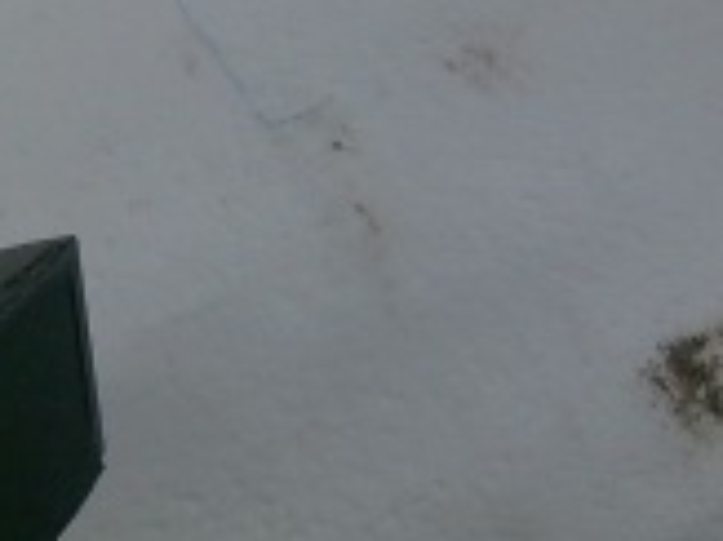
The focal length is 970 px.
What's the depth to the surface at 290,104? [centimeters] 17.9 cm
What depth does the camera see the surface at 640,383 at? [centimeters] 15.5 cm
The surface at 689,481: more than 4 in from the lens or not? Yes
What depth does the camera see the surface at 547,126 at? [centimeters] 17.9 cm
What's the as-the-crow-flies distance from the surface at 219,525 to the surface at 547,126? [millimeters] 92 mm
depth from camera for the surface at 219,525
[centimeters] 14.3 cm
